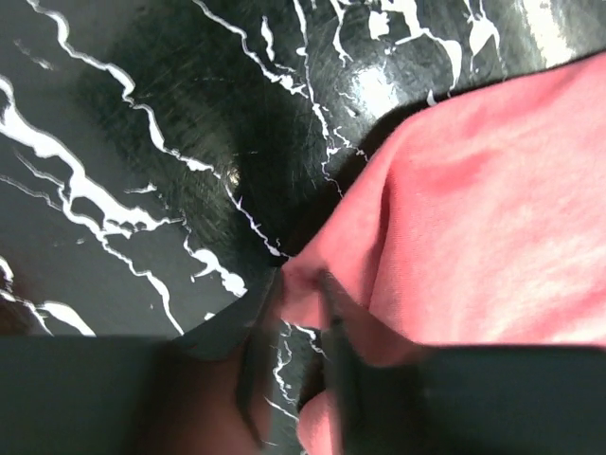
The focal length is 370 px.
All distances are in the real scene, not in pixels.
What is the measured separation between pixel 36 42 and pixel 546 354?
15.4cm

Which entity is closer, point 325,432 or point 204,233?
point 204,233

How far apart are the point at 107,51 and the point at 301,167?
0.07 metres

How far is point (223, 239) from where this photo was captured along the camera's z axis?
14.7cm

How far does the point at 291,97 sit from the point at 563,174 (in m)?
0.10

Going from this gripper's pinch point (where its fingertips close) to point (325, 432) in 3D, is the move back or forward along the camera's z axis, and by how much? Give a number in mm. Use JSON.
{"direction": "forward", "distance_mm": 31}

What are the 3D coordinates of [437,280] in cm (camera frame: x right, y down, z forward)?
(5.3, 2.0, 14.8)

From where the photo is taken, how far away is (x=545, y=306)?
159 millimetres

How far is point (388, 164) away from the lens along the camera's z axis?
0.423 feet

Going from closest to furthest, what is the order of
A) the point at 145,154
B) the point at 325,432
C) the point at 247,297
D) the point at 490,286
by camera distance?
the point at 247,297
the point at 145,154
the point at 490,286
the point at 325,432

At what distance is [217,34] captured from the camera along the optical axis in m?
0.12

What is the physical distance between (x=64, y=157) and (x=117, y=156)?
19 millimetres

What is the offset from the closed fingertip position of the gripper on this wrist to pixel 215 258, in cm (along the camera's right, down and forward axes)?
(-3.4, -0.8, 0.1)

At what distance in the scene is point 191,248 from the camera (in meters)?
0.15

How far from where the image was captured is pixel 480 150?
0.427ft

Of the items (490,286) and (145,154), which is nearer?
(145,154)

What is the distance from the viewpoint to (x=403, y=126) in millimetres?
125

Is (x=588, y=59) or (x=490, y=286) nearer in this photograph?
(x=588, y=59)

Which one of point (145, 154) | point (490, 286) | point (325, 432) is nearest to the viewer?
point (145, 154)

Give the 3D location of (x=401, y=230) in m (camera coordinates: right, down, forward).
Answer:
(0.036, 0.000, 0.138)

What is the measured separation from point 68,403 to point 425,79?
130mm

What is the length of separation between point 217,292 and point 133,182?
5.5 centimetres

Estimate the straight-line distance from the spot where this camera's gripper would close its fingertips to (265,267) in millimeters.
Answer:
15

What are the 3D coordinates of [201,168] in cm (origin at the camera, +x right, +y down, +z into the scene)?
(-3.8, -2.3, 13.5)

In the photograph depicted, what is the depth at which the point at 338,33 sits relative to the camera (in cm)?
11.8

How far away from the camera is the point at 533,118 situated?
0.12m

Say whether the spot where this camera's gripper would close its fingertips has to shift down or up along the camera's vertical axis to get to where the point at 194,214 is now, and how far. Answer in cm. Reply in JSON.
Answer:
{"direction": "up", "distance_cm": 2.6}
